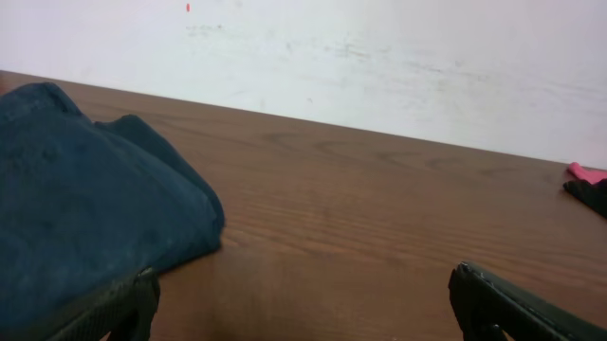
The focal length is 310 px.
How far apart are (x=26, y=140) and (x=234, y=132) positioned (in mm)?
285

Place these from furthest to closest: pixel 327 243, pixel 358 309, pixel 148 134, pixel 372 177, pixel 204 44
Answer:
pixel 204 44, pixel 372 177, pixel 148 134, pixel 327 243, pixel 358 309

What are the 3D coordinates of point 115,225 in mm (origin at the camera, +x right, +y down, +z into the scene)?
(-154, 44, 247)

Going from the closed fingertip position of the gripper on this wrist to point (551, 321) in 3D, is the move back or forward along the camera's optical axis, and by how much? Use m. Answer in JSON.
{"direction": "back", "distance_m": 0.035}

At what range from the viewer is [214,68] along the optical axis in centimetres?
56.1

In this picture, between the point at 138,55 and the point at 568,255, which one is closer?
the point at 568,255

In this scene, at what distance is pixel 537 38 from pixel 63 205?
69.6cm

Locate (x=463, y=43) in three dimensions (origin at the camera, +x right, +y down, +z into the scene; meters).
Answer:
(0.271, -0.221, 0.525)

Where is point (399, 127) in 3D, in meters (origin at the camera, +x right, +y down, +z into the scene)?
(0.187, -0.087, 0.612)

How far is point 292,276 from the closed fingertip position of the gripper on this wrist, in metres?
0.214

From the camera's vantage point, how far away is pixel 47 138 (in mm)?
283

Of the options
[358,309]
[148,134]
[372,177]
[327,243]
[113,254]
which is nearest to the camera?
[113,254]

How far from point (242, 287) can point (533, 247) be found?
0.375 meters

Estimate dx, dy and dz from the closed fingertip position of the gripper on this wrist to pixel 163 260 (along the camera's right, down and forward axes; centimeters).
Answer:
(-11.9, 4.2, 16.4)

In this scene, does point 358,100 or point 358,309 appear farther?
point 358,100

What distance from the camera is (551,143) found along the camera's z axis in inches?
24.36

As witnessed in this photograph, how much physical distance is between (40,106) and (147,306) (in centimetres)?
32.3

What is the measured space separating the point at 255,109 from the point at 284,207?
0.929ft

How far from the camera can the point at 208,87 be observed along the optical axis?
579mm

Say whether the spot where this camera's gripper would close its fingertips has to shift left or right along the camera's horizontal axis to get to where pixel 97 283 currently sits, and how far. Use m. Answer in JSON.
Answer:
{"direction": "left", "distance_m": 0.149}

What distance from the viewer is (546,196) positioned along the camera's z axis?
52.0cm

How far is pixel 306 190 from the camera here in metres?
0.420

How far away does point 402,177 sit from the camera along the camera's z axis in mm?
493

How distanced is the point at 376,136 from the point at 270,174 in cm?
26.5

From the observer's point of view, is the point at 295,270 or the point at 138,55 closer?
the point at 295,270

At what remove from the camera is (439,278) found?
0.328m

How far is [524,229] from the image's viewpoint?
1.411ft
